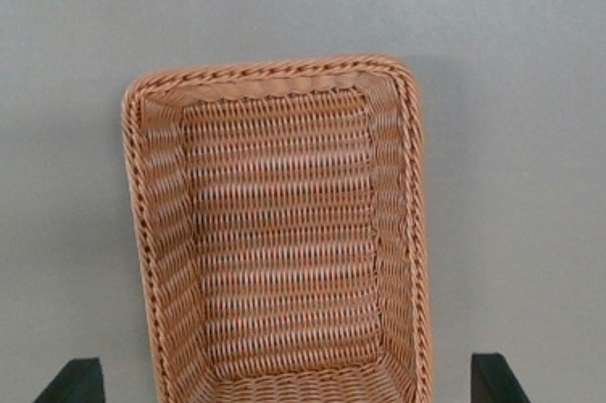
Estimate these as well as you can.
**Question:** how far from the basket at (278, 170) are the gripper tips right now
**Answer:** That's about 0.411 m.

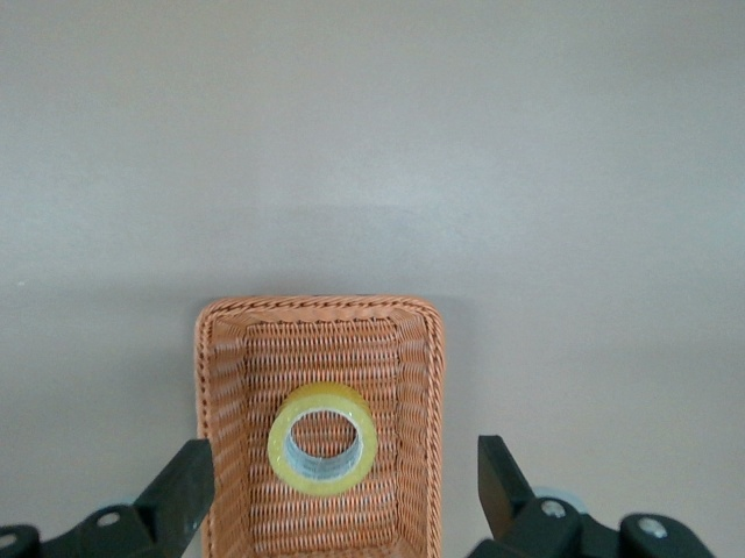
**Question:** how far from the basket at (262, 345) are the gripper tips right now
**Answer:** That's about 0.348 m.

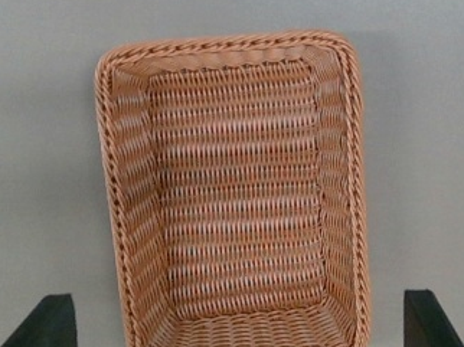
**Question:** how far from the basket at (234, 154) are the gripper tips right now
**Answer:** That's about 0.416 m.

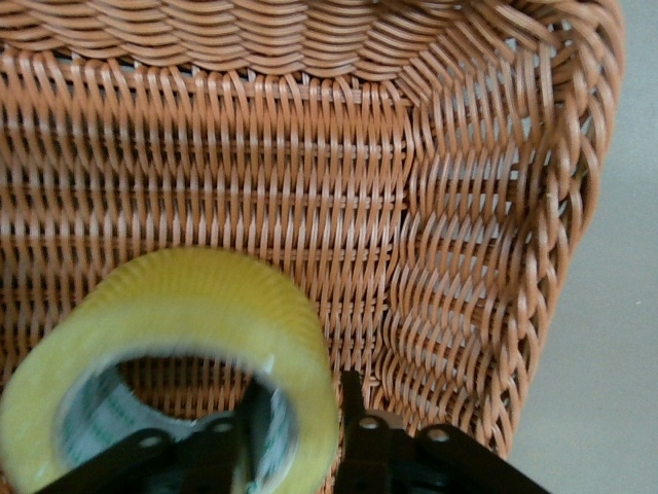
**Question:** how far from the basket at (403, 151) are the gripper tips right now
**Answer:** That's about 0.109 m.

